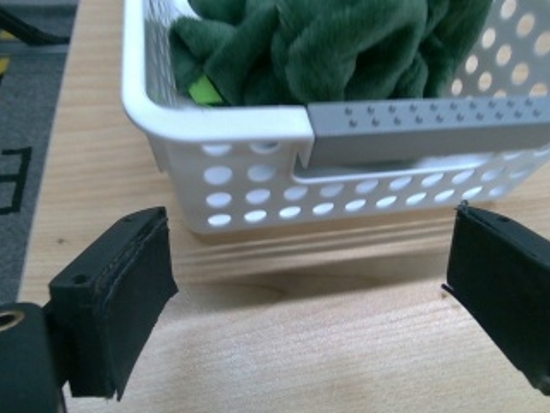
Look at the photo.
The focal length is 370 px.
The camera depth at pixel (502, 38) is eighteen centimetres.
Between pixel (459, 38) and pixel (502, 38), the distance is four centimetres.
As the crow flies, pixel (253, 131) to pixel (523, 172) is thirteen centimetres.
Pixel (459, 38) sits sixteen centimetres from the camera.
From the lens, pixel (322, 147) is about ten centimetres away.
